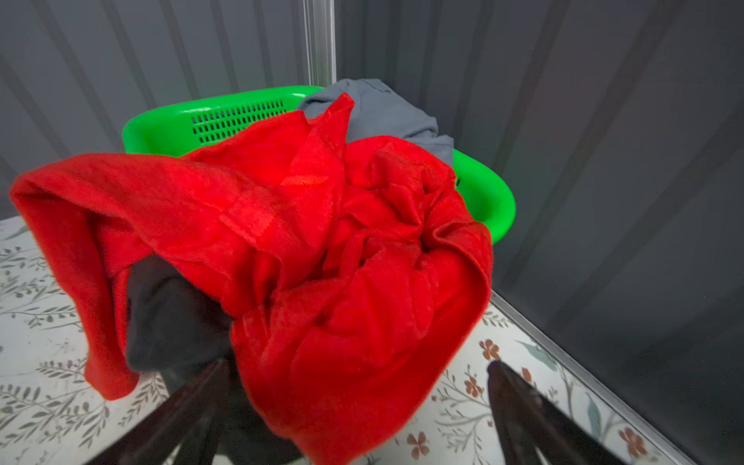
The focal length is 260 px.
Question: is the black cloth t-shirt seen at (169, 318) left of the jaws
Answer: yes

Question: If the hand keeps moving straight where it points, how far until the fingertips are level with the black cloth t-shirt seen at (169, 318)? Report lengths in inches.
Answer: 1.1 in

